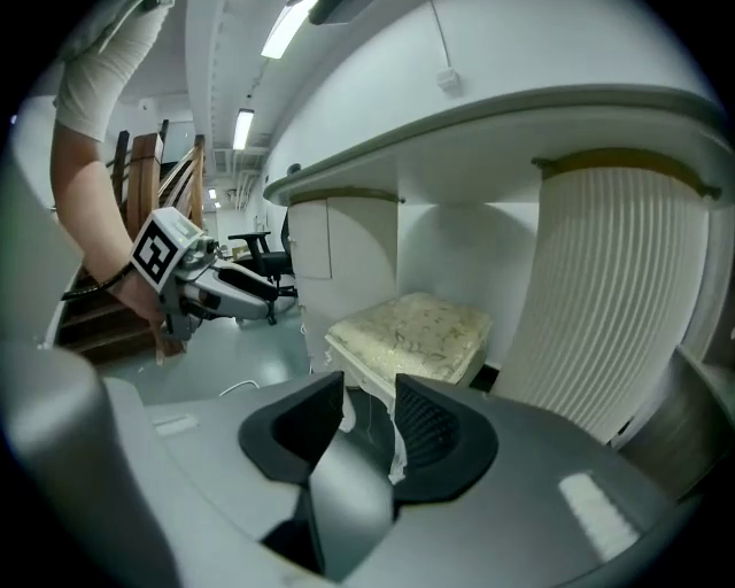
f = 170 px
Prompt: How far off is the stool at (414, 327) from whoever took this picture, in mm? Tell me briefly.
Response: The stool at (414, 327) has a depth from the camera of 345 mm.

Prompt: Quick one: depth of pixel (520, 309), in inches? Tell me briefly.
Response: The camera sees pixel (520, 309) at a depth of 19.8 in.

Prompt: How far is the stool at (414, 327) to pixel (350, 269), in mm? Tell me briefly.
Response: The actual distance between the stool at (414, 327) and pixel (350, 269) is close to 253 mm.

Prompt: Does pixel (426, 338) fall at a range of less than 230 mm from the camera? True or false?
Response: False.

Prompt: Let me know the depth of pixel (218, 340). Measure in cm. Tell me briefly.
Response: The distance between the lens and pixel (218, 340) is 94.6 cm.

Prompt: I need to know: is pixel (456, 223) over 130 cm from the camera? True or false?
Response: False.

